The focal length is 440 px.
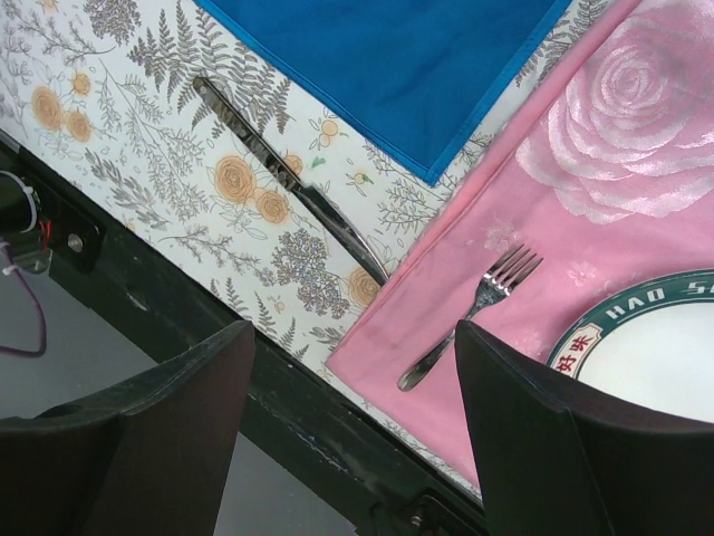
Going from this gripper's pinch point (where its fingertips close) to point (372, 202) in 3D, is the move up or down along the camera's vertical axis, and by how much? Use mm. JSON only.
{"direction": "up", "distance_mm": 72}

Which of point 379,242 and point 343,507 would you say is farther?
point 343,507

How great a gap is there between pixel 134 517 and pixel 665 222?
0.995 feet

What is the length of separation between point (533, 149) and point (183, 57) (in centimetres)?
27.8

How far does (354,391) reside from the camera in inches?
15.28

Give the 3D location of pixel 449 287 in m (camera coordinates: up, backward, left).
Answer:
(-0.011, -0.326, -0.068)

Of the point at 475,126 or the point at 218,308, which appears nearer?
the point at 475,126

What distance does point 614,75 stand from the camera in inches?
9.49

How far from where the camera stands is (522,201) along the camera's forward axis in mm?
283

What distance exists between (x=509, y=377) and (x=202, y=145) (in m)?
0.345

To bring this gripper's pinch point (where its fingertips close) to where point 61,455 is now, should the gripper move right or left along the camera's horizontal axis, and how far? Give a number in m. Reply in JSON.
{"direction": "left", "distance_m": 0.035}

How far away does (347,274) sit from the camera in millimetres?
361

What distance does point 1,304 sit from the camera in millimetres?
559

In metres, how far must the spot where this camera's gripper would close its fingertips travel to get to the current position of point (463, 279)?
0.189

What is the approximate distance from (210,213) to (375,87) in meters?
0.185

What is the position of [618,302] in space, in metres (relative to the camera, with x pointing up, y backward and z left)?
(-0.018, -0.274, -0.164)

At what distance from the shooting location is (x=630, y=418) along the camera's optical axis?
69 millimetres

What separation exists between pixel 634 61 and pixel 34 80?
49.5 cm

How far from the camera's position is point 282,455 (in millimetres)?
462

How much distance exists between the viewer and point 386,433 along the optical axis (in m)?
0.406

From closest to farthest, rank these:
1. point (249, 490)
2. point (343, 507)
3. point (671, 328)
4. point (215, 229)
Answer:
point (671, 328)
point (215, 229)
point (343, 507)
point (249, 490)

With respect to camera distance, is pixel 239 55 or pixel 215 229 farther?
pixel 215 229

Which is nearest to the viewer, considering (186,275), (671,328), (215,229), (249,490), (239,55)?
(671,328)

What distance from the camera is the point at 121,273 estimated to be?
0.459 meters

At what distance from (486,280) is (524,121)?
11.1 cm

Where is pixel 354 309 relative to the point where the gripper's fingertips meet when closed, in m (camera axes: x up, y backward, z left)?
(-0.012, -0.222, 0.001)

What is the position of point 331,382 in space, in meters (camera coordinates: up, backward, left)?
(-0.101, -0.405, 0.024)
